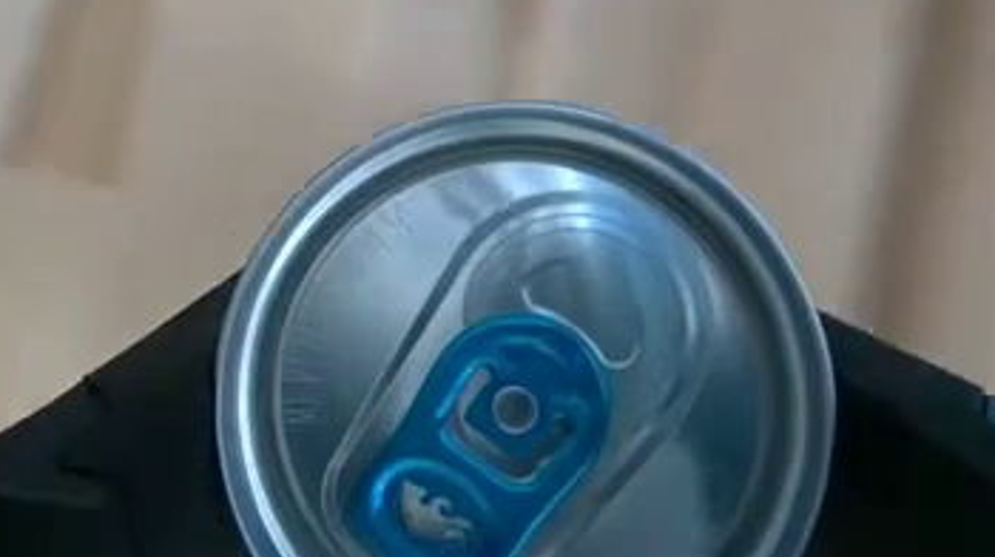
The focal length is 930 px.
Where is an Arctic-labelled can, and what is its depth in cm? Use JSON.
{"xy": [527, 385], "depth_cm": 7.3}
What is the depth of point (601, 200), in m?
0.076
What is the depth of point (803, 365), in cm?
7.3
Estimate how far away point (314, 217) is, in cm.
7.6
